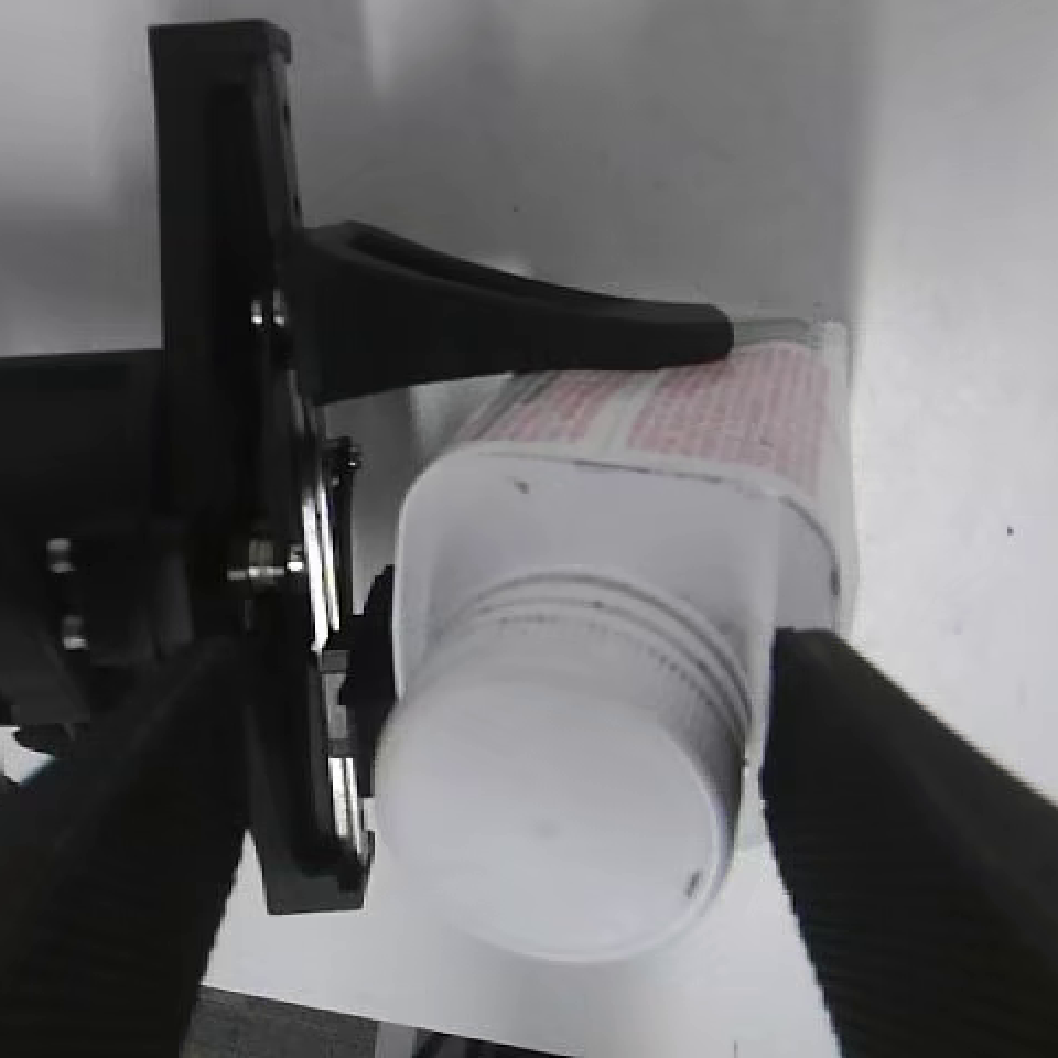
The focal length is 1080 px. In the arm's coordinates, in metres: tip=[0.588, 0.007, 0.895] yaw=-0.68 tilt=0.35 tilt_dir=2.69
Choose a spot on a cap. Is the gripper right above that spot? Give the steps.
Cap: pixel (560, 805)
Going straight down, the gripper lands at: (508, 716)
Error right in the picture ≈ 0.010 m
Error up in the picture ≈ 0.003 m
Picture right, in the arm's axes = (cos(yaw), sin(yaw)) = (cos(-0.68), sin(-0.68)) = (0.778, -0.629)
Picture up, in the arm's axes = (-sin(yaw), cos(yaw)) = (0.629, 0.778)
Move = error right · picture right + error up · picture up = 0.010 · (0.778, -0.629) + 0.003 · (0.629, 0.778) = (0.010, -0.004) m
Target = tip + move = (0.588, 0.007) + (0.010, -0.004) = (0.598, 0.003) m
Distance to move = √(0.010² + (-0.004)²) = 0.011 m
Lined up (within 0.02 m)? 0.011 < 0.02, so yes
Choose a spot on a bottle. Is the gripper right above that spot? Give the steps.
Bottle: pixel (657, 472)
Going straight down, the gripper lands at: (508, 716)
Error right in the picture ≈ 0.011 m
Error up in the picture ≈ 0.023 m
Picture right, in the arm's axes = (cos(yaw), sin(yaw)) = (cos(-0.68), sin(-0.68)) = (0.778, -0.629)
Picture up, in the arm's axes = (-sin(yaw), cos(yaw)) = (0.629, 0.778)
Move = error right · picture right + error up · picture up = 0.011 · (0.778, -0.629) + 0.023 · (0.629, 0.778) = (0.023, 0.011) m
Target = tip + move = (0.588, 0.007) + (0.023, 0.011) = (0.611, 0.018) m
Distance to move = √(0.023² + 0.011²) = 0.025 m
Lined up (within 0.02 m)? 0.025 ≥ 0.02, so no
